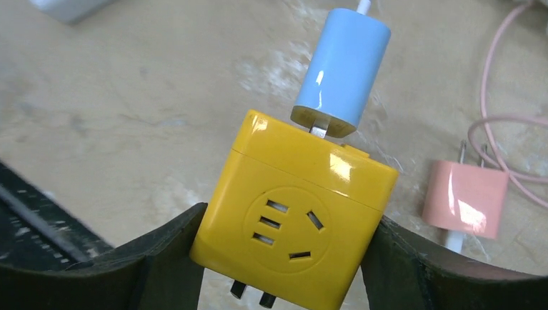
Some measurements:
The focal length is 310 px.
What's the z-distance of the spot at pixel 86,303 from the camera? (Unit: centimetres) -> 5.5
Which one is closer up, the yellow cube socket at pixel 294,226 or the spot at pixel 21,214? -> yellow cube socket at pixel 294,226
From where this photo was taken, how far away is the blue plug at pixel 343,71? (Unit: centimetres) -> 11.6
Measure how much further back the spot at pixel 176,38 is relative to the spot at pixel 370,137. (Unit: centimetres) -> 3.8
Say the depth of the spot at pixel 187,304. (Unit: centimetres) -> 11.0
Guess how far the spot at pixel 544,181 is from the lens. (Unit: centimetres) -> 19.4
